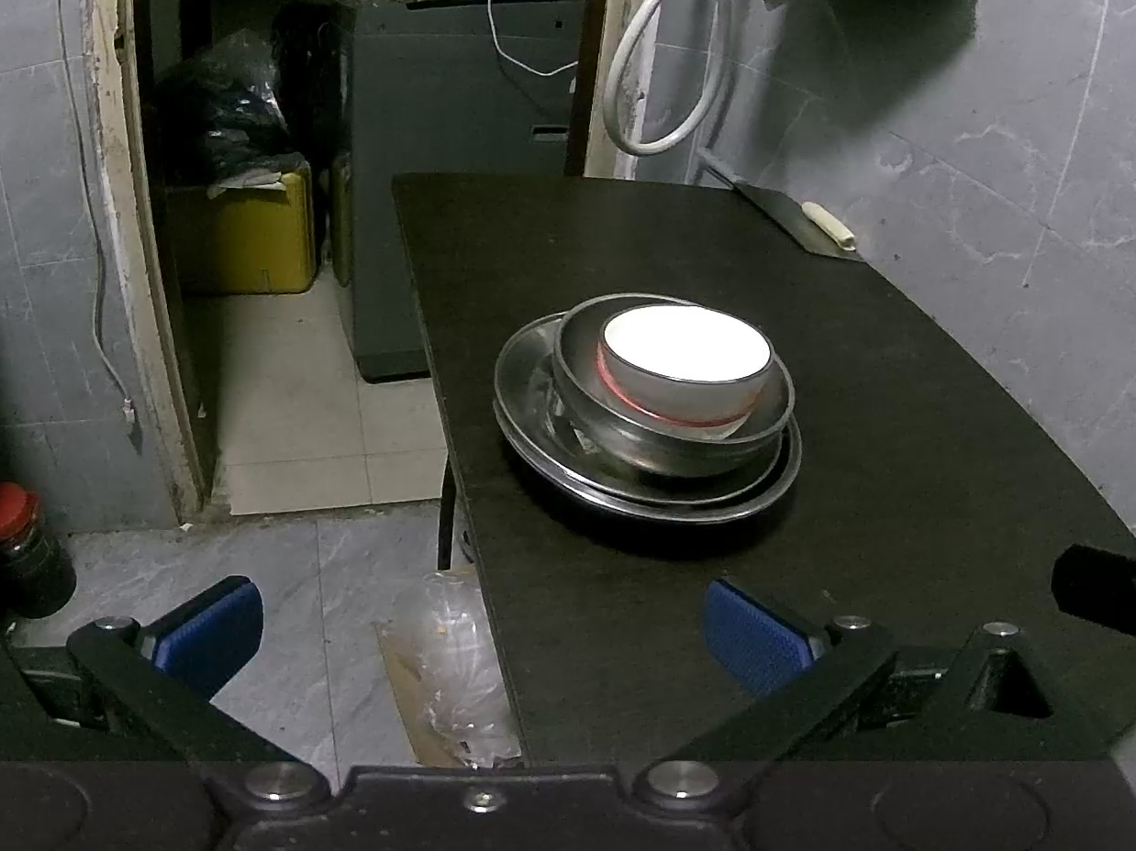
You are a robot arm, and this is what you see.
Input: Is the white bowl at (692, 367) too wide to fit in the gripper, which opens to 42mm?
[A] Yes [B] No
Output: A
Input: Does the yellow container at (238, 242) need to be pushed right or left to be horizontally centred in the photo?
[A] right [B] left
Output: A
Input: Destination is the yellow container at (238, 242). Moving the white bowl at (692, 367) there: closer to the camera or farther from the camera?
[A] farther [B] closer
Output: A
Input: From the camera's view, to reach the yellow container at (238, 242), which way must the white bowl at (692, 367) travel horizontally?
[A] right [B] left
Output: B
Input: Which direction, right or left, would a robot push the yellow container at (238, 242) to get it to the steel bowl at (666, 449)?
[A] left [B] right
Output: B
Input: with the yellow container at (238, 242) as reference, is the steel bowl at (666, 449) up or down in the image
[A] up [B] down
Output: B
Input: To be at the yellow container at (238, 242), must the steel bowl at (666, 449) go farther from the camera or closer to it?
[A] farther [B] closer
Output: A
